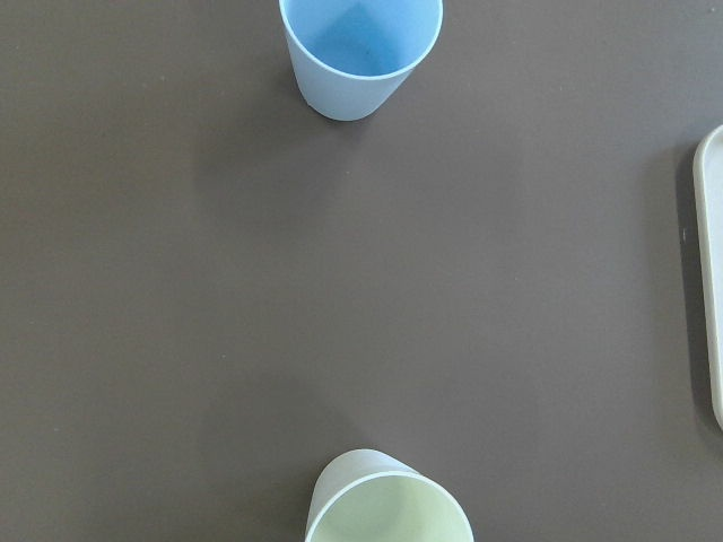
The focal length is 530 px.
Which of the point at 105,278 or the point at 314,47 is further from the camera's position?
the point at 314,47

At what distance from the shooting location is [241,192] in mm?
308

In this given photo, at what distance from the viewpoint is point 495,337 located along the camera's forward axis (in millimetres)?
326

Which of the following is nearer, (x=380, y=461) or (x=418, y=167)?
(x=380, y=461)

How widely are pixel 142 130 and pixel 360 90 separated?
132 millimetres

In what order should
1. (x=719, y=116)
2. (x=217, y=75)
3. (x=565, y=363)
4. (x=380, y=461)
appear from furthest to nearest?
1. (x=719, y=116)
2. (x=565, y=363)
3. (x=217, y=75)
4. (x=380, y=461)

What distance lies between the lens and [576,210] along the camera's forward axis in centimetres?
34.1

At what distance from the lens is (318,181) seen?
0.316 meters

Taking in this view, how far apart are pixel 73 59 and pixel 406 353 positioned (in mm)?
257

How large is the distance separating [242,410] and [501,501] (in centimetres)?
16.5

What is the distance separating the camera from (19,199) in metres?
0.289

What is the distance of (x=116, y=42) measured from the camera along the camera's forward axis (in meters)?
0.303

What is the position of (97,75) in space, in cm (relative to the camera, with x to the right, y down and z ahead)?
(-15.1, -11.4, 30.0)

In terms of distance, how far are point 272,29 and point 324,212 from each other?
0.116 m

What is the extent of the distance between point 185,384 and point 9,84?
195 mm

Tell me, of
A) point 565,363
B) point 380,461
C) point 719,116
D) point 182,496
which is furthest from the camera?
point 719,116

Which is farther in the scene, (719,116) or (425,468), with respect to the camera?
(719,116)

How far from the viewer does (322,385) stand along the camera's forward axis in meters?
0.307

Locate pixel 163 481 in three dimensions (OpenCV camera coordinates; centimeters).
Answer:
(-10.9, 11.4, 28.9)

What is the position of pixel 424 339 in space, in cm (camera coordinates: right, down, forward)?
(3.8, 4.0, 31.8)

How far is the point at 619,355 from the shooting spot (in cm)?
33.8

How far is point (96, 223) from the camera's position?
11.58 inches
